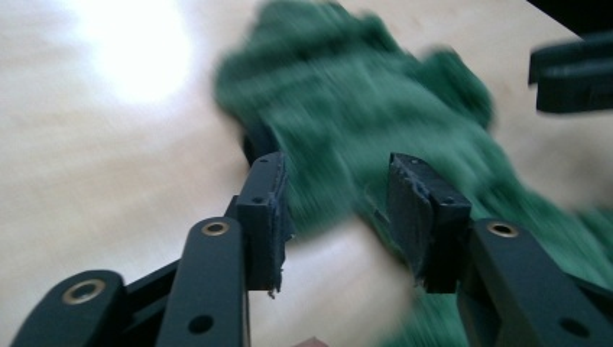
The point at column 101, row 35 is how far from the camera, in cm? 18.6 cm from the camera.
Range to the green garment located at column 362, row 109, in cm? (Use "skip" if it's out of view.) It's roughly 17.5 cm from the lens.
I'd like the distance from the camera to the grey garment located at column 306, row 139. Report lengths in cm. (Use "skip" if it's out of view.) skip
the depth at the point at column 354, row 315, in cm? The point at column 354, row 315 sits about 13.3 cm away.
